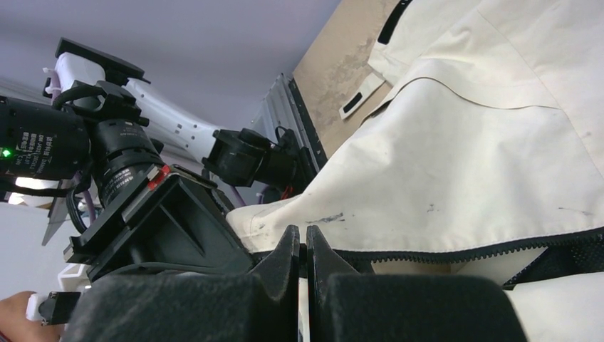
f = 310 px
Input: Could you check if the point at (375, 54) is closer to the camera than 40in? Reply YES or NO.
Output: YES
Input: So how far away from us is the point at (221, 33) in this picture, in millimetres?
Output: 649mm
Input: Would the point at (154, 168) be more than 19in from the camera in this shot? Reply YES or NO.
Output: NO
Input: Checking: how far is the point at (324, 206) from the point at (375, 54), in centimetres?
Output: 34.9cm
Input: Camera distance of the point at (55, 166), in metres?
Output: 0.230m
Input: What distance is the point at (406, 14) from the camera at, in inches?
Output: 17.0in
